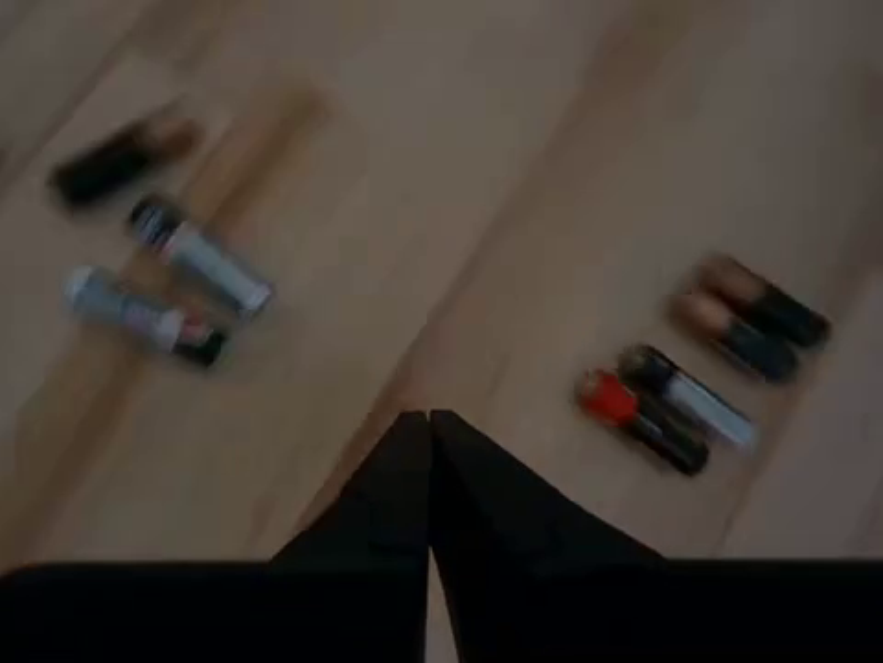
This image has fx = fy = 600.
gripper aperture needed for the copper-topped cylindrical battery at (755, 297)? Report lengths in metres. approximately 0.016 metres
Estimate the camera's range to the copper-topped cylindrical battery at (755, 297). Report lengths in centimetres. approximately 21.2 centimetres
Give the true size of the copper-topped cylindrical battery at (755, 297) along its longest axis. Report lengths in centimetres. approximately 5.2 centimetres
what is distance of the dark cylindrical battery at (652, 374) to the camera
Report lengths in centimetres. approximately 20.4 centimetres
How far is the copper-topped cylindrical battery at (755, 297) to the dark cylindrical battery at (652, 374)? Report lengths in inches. approximately 2.0 inches
